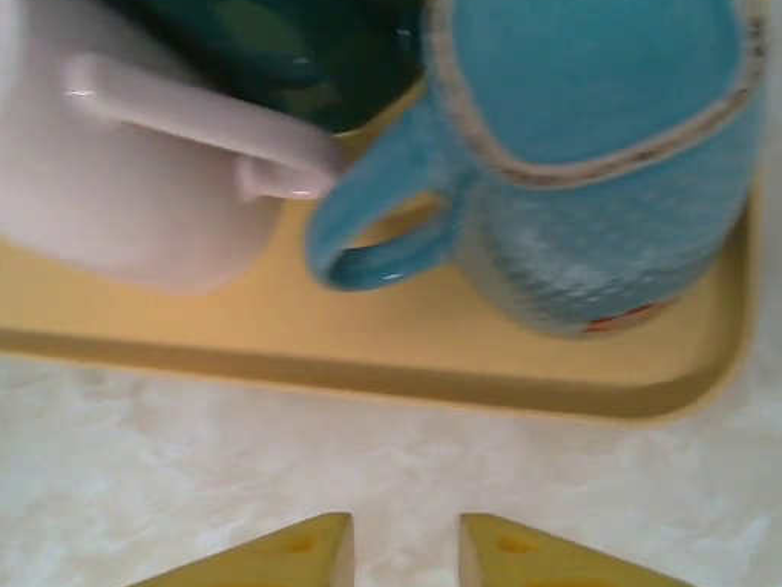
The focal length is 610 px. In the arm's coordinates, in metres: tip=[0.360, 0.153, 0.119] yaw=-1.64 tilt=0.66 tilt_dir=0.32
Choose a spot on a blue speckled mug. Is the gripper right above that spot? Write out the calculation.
Blue speckled mug: at (603, 140)
Going straight down, the gripper lands at: (499, 471)
Offset right in the image ≈ 0.032 m
Offset up in the image ≈ 0.061 m
Image right, in the arm's axes = (cos(yaw), sin(yaw)) = (cos(-1.64), sin(-1.64)) = (-0.069, -0.998)
Image up, in the arm's axes = (-sin(yaw), cos(yaw)) = (0.998, -0.069)
Move = offset right * image right + offset up * image up = 0.032 * (-0.069, -0.998) + 0.061 * (0.998, -0.069) = (0.059, -0.036) m
New position = tip + move = (0.360, 0.153) + (0.059, -0.036) = (0.419, 0.117) m
Distance to move = sqrt(0.059^2 + (-0.036)^2) = 0.069 m
Lined up (within 0.02 m)? 0.069 >= 0.02, so no
